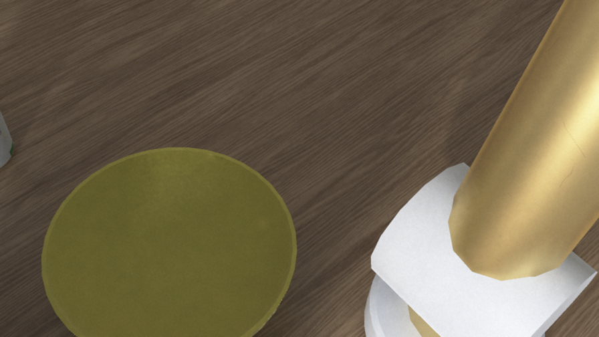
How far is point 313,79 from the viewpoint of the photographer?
677mm

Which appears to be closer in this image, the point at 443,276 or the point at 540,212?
the point at 540,212

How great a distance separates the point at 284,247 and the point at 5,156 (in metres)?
0.26

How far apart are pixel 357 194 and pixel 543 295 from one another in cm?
22.8

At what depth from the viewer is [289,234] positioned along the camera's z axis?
1.655 ft

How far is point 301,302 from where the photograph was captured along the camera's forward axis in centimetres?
52.7

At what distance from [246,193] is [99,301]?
13.7 cm

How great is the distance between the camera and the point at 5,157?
579 millimetres

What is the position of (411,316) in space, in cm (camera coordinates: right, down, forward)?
(7.9, 10.4, 48.2)

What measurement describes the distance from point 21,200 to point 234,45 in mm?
259

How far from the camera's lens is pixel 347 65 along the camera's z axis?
0.69 m

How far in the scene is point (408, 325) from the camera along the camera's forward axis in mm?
483

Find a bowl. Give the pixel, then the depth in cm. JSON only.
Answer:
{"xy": [170, 249], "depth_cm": 54.3}

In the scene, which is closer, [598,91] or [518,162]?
[598,91]

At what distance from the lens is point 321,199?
588 mm

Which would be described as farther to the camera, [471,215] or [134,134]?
[134,134]

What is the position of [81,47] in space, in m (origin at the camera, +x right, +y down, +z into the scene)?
(-0.217, -0.120, 0.681)

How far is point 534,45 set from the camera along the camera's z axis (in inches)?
28.76
